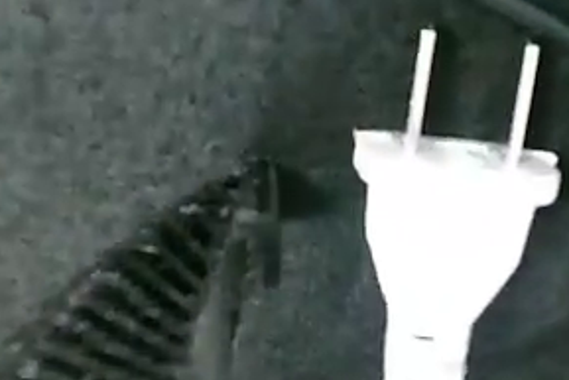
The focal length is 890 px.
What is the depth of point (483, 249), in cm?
11.2
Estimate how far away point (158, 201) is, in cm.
12.1
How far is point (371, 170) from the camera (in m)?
0.11
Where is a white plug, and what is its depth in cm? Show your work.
Pixel: (451, 203)
Opposite edges: (368, 243), (531, 227)
Apparent span = sqrt((531 - 368)^2 + (243 - 227)^2) = 164 px
True span ≈ 2.0 cm
Distance from the camera = focal length * true span / apparent span = 890 * 2.0 / 164 = 10.9 cm
